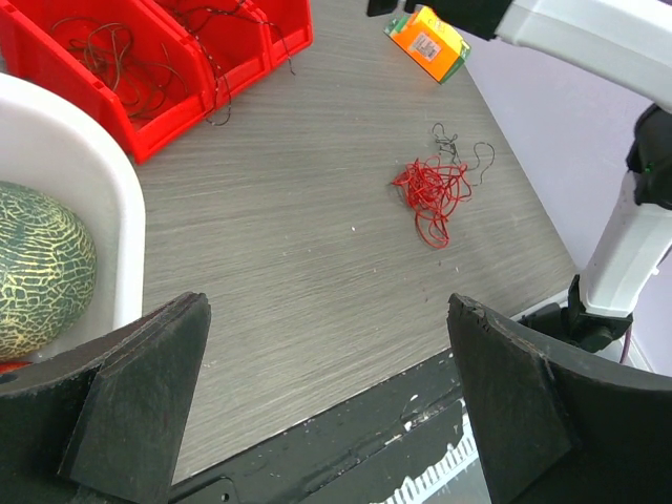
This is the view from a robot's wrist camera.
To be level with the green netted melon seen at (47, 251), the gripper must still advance 8.0 centimetres.
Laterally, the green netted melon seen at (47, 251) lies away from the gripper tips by 17.2 centimetres to the left.
